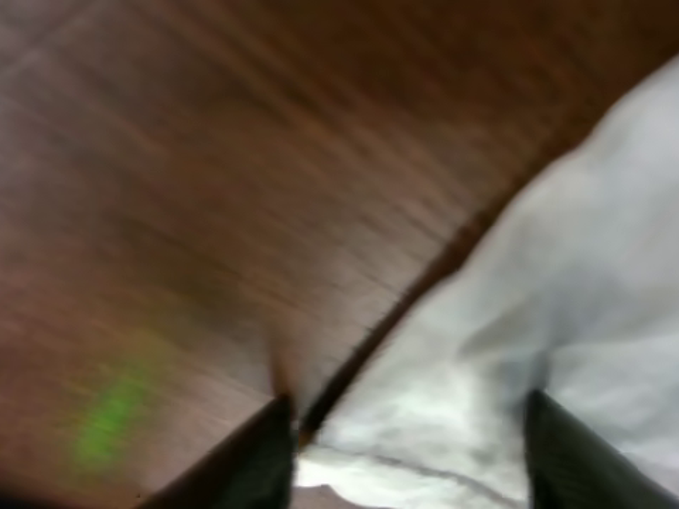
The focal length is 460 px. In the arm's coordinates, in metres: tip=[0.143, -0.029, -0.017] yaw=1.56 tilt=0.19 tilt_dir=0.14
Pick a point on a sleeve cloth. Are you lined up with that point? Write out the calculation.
Sleeve cloth: at (426, 426)
Going straight down, the gripper lands at: (404, 416)
Gap right in the image ≈ 0.004 m
Gap up in the image ≈ -0.004 m
Image right, in the arm's axes = (cos(yaw), sin(yaw)) = (cos(1.56), sin(1.56)) = (0.011, 1.000)
Image up, in the arm's axes = (-sin(yaw), cos(yaw)) = (-1.000, 0.011)
Move = gap right × image right + gap up × image up = 0.004 × (0.011, 1.000) + (-0.004) × (-1.000, 0.011) = (0.004, 0.004) m
Target = tip + move = (0.143, -0.029) + (0.004, 0.004) = (0.147, -0.025) m
Distance to move = √(0.004² + 0.004²) = 0.006 m
Lined up (within 0.02 m)? 0.006 < 0.02, so yes
